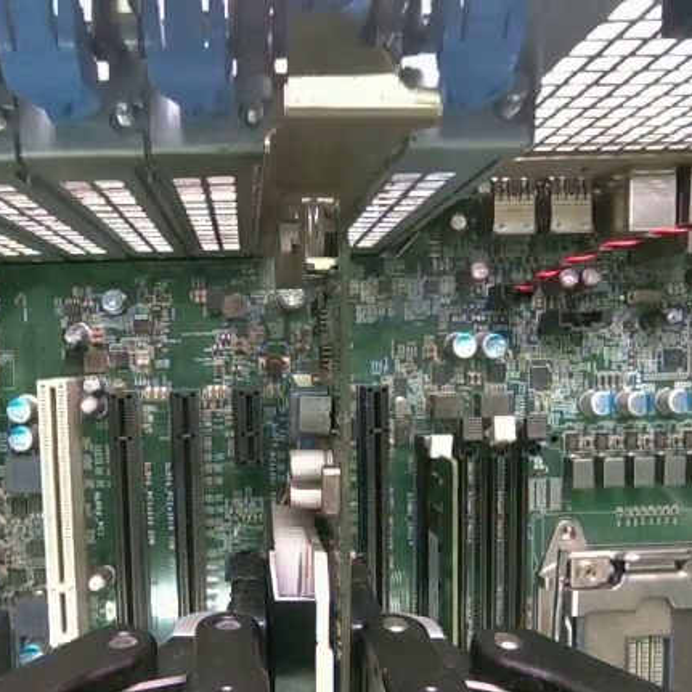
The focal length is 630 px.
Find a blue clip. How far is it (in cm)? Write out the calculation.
Position in the image: (71, 66)
Edges: (2, 67), (85, 49)
Apparent size = √((85 − 2)² + (67 − 49)²) = 85 px
True size ≈ 1.1 cm
Depth = focal length × true size / apparent size = 630 × 1.1 / 85 = 8.2 cm
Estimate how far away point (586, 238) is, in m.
0.20
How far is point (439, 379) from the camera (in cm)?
21.0
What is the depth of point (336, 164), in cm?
10.9
